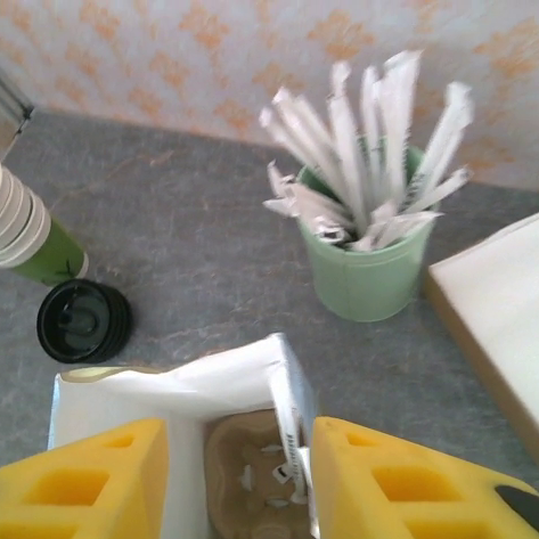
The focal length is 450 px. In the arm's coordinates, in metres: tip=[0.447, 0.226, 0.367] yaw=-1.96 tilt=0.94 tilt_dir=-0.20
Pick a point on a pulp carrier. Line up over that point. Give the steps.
Pulp carrier: pixel (245, 491)
Spot straight below the gripper: (341, 478)
Offset right in the image ≈ -0.087 m
Offset up in the image ≈ -0.010 m
Image right, in the arm's axes = (cos(yaw), sin(yaw)) = (cos(-1.96), sin(-1.96)) = (-0.379, -0.925)
Image up, in the arm's axes = (-sin(yaw), cos(yaw)) = (0.925, -0.379)
Move = offset right × image right + offset up × image up = -0.087 × (-0.379, -0.925) + (-0.010) × (0.925, -0.379) = (0.024, 0.084) m
New position = tip + move = (0.447, 0.226) + (0.024, 0.084) = (0.471, 0.310) m
Distance to move = √(0.024² + 0.084²) = 0.087 m
Lined up already (within 0.02 m)? 0.087 ≥ 0.02, so no
